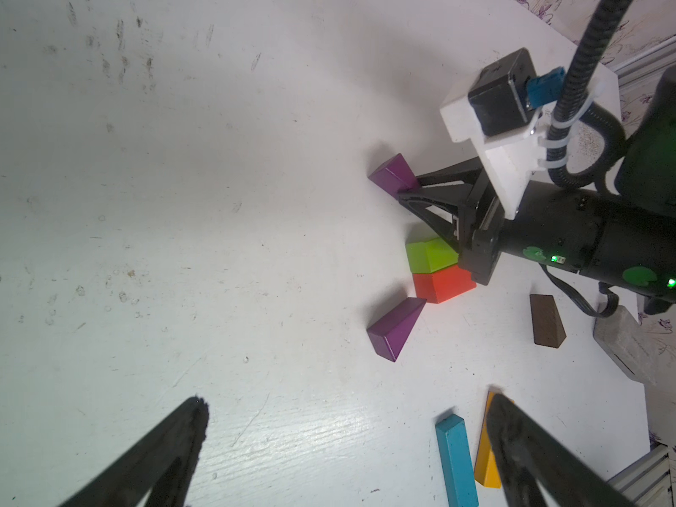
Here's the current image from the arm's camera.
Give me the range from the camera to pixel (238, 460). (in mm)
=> 217
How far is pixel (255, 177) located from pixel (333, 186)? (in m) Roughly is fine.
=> 0.07
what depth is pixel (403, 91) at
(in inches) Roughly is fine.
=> 12
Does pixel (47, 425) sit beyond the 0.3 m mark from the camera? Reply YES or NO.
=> NO
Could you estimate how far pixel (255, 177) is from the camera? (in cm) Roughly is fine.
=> 23
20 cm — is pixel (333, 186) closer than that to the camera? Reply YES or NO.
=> NO
